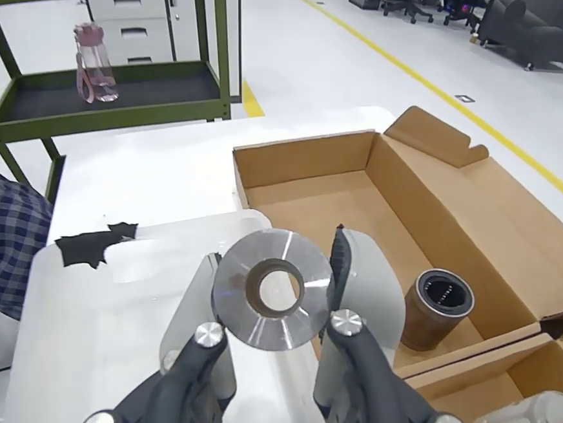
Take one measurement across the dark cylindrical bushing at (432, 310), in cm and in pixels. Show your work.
Real span ≈ 8.5 cm
Edge pixels: (408, 347), (457, 275)
Span in the image = √((457 - 408)² + (347 - 275)²) = 87 px
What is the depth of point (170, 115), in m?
0.904
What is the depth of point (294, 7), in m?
3.539
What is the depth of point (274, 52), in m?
2.522
